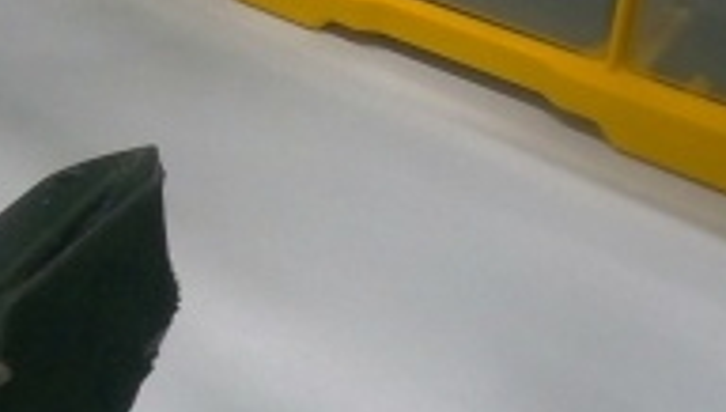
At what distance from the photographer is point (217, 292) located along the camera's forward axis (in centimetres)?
24.1

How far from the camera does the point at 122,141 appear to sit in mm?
297

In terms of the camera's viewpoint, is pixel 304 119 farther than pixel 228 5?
No

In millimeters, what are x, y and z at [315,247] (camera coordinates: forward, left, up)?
(254, 14, -12)

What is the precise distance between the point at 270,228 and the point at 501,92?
0.367 feet

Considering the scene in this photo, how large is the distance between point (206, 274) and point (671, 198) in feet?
0.496

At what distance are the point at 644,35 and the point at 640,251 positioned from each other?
0.076 meters

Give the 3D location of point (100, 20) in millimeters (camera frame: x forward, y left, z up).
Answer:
(364, 114, 82)

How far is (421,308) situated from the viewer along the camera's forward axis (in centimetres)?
23.5

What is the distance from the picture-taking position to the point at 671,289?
0.780 feet

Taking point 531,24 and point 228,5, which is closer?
point 531,24

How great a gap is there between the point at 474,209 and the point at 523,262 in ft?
0.089

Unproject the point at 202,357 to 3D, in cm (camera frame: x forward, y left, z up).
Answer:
(22.4, 4.2, -3.9)

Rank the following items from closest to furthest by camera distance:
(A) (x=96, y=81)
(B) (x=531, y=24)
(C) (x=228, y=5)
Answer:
(B) (x=531, y=24), (A) (x=96, y=81), (C) (x=228, y=5)

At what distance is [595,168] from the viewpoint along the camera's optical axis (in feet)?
0.922

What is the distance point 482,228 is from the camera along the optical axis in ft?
0.851

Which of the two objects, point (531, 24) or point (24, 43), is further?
point (24, 43)

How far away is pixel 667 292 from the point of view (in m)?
0.236

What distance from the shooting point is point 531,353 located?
0.221m

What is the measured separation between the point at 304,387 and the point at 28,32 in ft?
0.737

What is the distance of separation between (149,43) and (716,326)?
247 millimetres

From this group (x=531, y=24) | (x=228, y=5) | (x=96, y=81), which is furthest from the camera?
(x=228, y=5)

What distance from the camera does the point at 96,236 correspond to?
0.080 m
